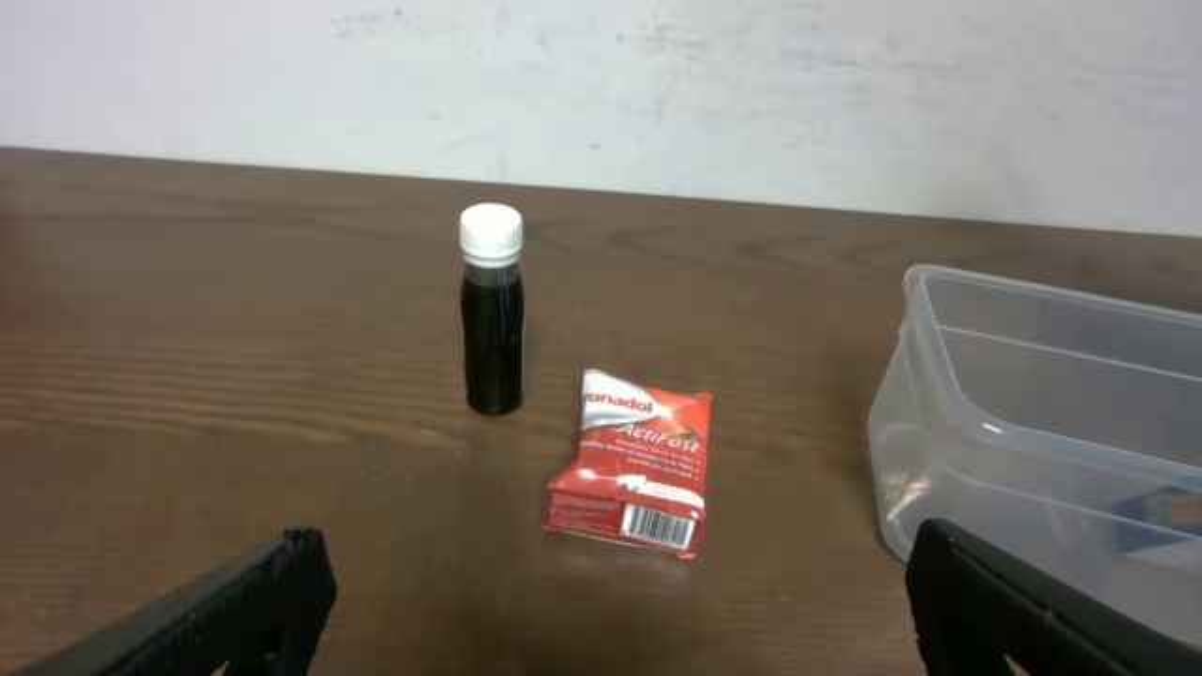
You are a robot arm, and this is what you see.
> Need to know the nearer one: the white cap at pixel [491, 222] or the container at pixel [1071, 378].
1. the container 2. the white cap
2.
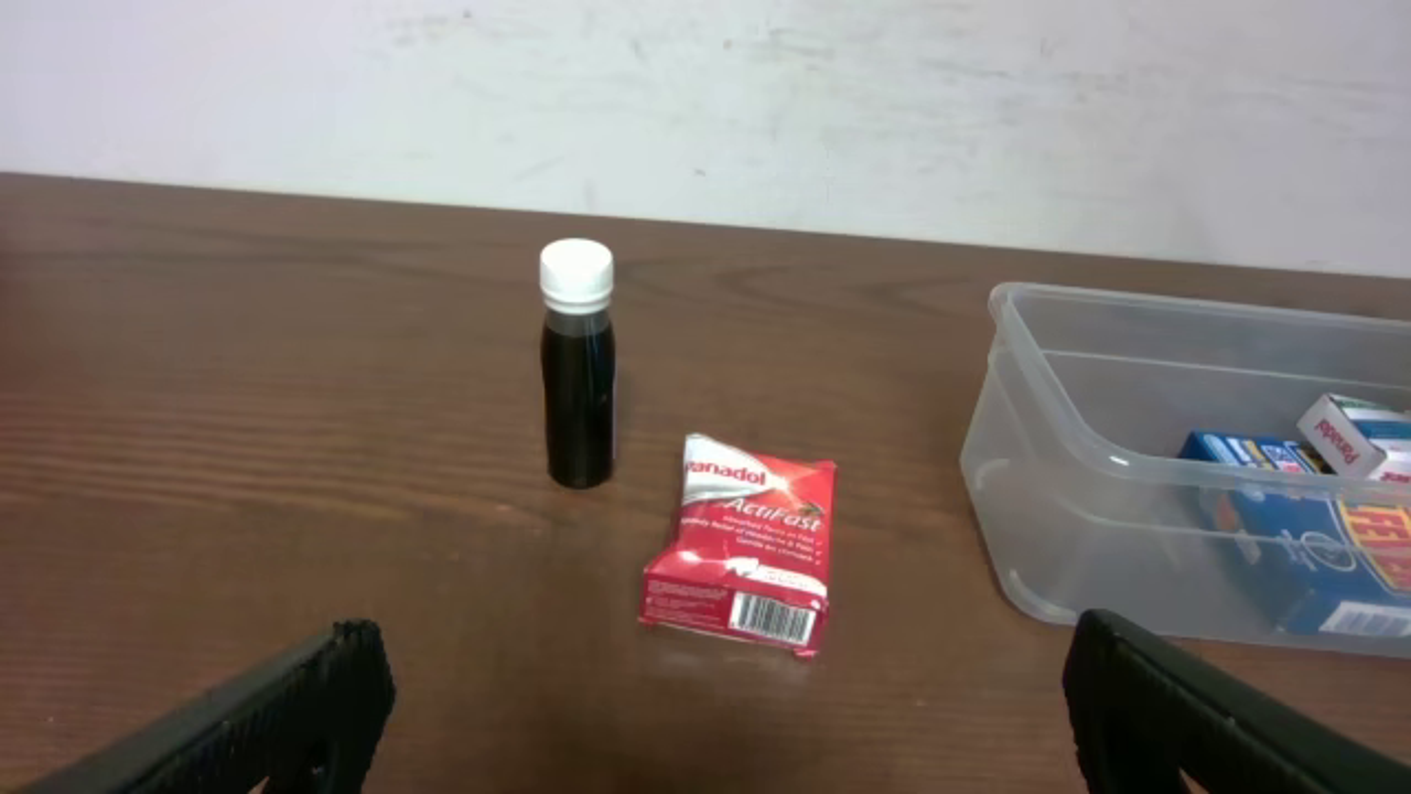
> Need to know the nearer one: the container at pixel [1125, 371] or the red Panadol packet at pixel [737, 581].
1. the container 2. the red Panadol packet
2.
